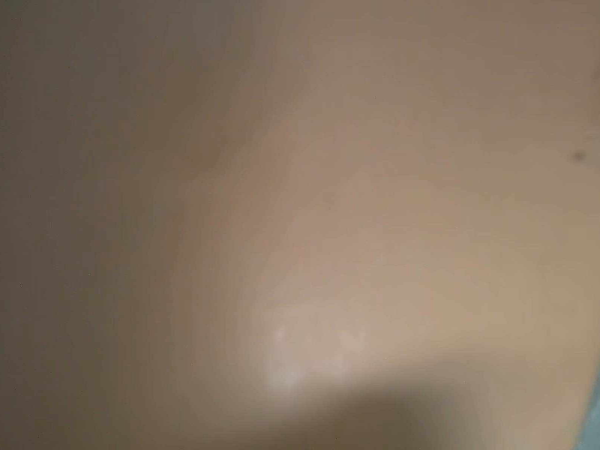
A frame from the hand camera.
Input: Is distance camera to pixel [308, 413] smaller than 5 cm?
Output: No.
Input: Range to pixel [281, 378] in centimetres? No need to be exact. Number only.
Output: 11
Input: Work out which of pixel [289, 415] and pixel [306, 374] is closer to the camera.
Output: pixel [289, 415]
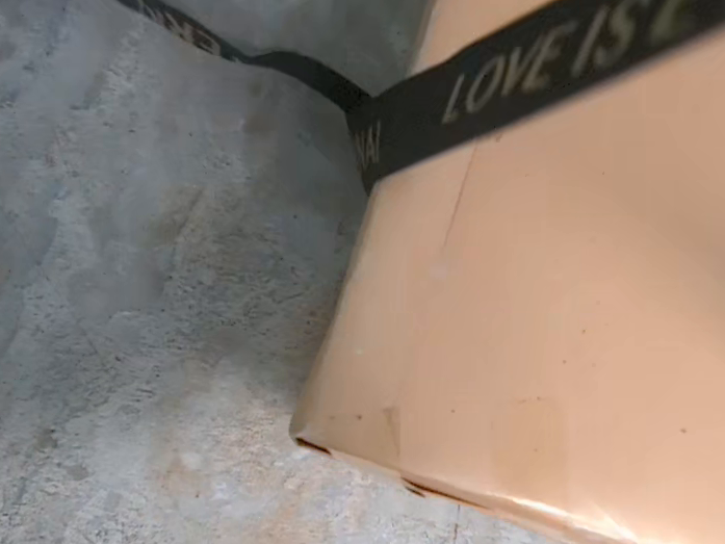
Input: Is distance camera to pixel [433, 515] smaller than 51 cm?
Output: Yes.
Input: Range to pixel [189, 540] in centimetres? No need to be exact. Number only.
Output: 21
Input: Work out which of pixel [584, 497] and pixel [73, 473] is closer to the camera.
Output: pixel [584, 497]
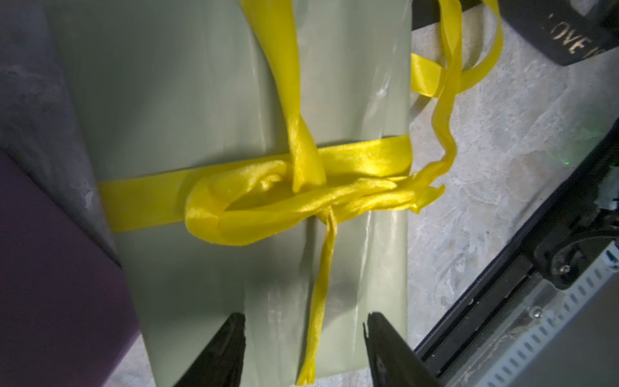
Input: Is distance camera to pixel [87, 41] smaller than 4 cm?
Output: No.
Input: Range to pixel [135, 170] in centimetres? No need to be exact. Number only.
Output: 9
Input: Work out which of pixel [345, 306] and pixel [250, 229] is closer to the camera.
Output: pixel [250, 229]
